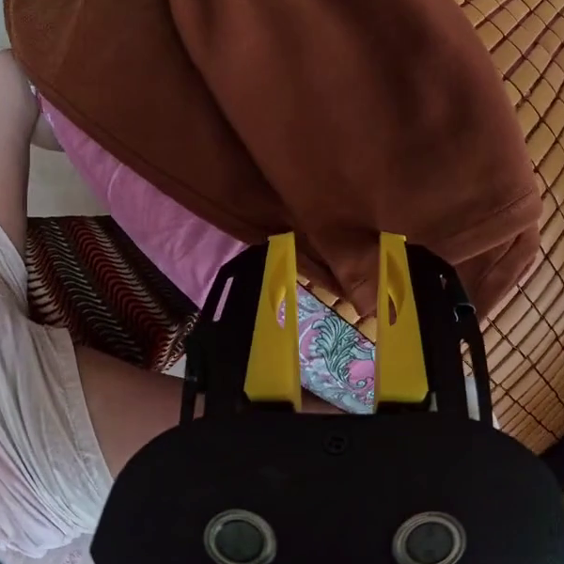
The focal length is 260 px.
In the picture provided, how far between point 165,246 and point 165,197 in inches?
1.44

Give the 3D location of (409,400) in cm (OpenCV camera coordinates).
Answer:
(3.0, 3.2, 5.9)

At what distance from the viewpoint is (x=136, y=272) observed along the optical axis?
0.41 meters

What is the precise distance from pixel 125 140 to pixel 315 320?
7.22 inches

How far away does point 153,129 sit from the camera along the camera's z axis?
0.474ft

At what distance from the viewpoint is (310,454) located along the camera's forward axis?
0.05 m

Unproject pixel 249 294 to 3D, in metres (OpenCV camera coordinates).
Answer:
(-0.011, 0.004, 0.091)

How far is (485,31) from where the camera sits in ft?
0.29

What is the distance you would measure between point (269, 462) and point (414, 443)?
0.03 metres

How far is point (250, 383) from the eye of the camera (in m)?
0.07

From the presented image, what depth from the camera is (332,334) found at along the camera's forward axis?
188 mm

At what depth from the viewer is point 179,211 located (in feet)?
0.56

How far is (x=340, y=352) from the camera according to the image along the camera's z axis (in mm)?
192

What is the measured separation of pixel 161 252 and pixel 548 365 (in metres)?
0.35

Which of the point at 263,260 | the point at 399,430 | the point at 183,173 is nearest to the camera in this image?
the point at 399,430

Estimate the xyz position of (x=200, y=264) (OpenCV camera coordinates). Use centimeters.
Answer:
(-5.8, -1.1, 18.5)

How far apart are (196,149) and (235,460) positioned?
0.15 meters

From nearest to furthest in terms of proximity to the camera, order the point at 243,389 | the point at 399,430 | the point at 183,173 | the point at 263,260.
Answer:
the point at 399,430 < the point at 243,389 < the point at 263,260 < the point at 183,173

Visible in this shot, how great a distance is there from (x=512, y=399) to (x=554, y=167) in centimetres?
20.9

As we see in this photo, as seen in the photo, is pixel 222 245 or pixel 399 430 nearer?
pixel 399 430

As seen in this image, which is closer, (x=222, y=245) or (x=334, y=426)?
(x=334, y=426)

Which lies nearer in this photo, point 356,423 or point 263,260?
point 356,423

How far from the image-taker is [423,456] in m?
0.04
